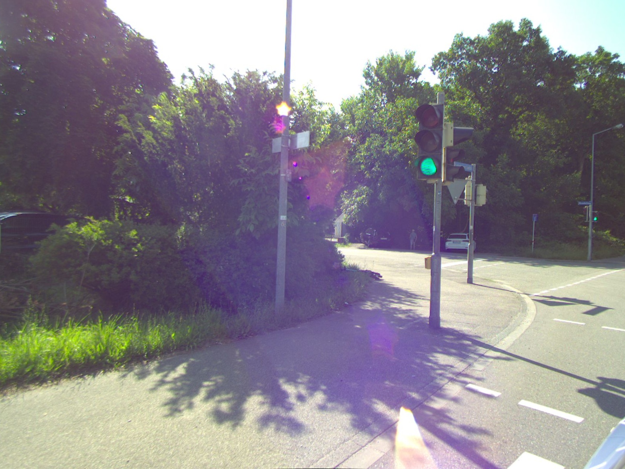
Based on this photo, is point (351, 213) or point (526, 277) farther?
point (351, 213)

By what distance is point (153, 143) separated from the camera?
27.2ft

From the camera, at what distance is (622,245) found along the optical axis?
3003 cm

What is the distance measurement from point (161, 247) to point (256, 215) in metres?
1.69

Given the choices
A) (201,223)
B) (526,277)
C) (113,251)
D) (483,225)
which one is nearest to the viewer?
(113,251)

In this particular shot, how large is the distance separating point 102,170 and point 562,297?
14664 mm

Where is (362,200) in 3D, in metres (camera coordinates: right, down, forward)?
(3.97, -2.60, 30.45)

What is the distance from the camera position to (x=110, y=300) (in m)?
6.91

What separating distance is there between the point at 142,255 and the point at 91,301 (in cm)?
202

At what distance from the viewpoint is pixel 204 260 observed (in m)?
6.88

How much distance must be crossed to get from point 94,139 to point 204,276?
24.1 feet

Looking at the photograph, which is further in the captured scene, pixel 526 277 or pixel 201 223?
pixel 526 277

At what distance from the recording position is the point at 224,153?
25.5 ft

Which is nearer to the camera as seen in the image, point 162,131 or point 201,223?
point 162,131

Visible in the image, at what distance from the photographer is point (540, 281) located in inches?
471

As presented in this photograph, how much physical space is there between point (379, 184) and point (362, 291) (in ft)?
70.6

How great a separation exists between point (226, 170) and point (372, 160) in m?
26.4

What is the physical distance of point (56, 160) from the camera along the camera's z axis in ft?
36.5

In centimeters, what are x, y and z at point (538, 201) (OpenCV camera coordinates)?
(2006, -277, 3387)

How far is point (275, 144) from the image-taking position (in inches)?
277

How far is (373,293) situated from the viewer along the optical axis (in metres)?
9.35

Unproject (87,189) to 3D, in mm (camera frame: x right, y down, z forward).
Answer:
(-7898, -1513, 13760)

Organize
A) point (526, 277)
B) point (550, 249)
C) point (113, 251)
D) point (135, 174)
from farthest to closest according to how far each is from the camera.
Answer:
point (550, 249) > point (526, 277) > point (135, 174) > point (113, 251)
